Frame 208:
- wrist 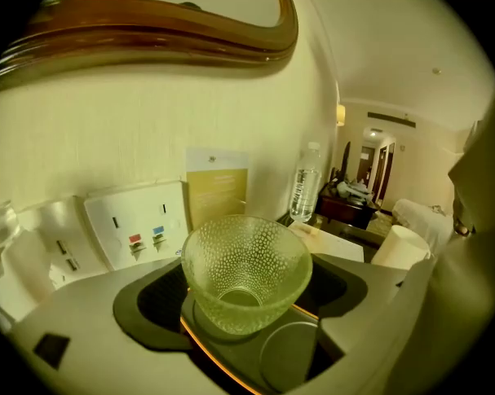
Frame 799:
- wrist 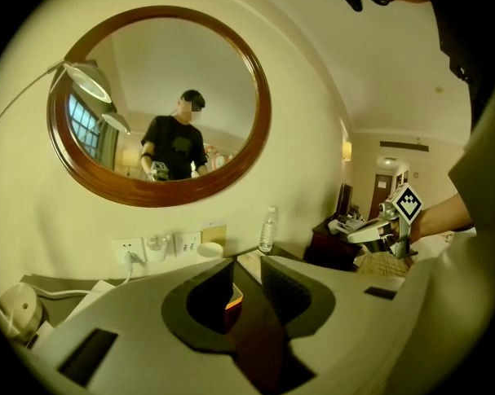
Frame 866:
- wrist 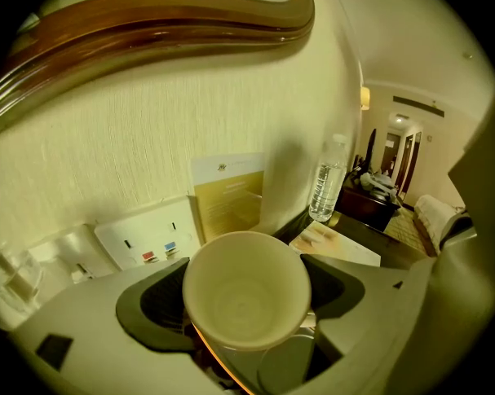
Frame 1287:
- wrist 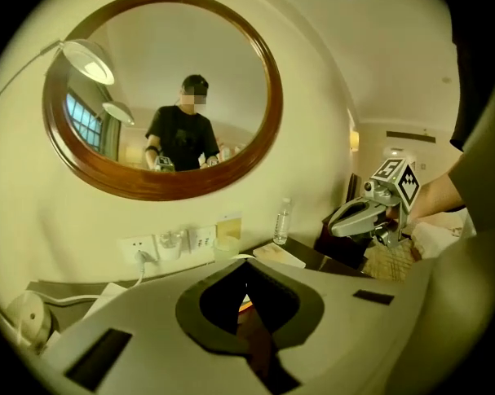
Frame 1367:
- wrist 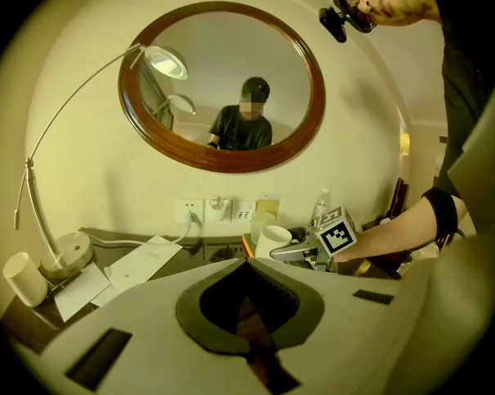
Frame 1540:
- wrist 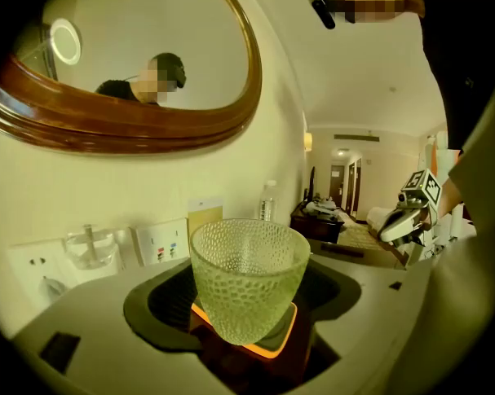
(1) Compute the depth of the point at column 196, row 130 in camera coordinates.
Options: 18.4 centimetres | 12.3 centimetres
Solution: 18.4 centimetres
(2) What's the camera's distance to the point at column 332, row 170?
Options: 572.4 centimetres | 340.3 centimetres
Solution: 340.3 centimetres
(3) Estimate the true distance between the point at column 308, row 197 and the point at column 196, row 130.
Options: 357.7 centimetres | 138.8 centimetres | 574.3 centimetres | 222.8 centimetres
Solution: 138.8 centimetres
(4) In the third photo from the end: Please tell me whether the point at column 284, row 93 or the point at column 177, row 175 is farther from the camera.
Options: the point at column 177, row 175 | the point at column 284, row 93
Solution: the point at column 284, row 93
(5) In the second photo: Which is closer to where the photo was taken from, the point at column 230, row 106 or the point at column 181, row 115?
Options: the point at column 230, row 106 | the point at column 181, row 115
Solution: the point at column 181, row 115
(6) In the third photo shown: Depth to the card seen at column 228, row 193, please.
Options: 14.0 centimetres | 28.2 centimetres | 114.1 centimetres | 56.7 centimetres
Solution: 14.0 centimetres
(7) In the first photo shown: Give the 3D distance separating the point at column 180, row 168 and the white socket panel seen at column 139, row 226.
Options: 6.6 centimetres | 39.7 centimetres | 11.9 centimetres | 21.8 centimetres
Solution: 6.6 centimetres
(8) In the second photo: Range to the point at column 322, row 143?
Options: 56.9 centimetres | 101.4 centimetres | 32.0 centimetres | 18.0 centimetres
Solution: 101.4 centimetres
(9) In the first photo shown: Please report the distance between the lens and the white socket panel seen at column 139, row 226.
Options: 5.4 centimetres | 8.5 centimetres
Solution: 8.5 centimetres
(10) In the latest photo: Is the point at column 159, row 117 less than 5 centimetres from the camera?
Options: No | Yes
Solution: No
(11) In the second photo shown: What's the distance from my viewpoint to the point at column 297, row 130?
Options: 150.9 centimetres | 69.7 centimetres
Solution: 69.7 centimetres
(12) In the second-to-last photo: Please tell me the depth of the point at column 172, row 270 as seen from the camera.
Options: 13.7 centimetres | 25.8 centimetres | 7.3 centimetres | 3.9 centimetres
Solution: 25.8 centimetres
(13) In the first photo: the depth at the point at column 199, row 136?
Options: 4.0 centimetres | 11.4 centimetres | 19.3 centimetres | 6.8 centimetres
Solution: 11.4 centimetres
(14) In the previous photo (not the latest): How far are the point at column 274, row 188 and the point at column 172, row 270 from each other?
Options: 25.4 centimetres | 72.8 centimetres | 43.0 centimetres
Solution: 43.0 centimetres
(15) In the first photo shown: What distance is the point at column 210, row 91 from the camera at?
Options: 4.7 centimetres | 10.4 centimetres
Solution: 10.4 centimetres
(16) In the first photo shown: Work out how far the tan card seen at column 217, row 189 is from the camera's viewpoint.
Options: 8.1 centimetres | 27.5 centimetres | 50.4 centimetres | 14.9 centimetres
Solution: 14.9 centimetres
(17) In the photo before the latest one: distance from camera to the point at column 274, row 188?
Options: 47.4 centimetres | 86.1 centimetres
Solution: 47.4 centimetres
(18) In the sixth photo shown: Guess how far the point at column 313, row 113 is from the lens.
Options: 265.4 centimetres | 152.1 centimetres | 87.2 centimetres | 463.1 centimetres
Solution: 265.4 centimetres
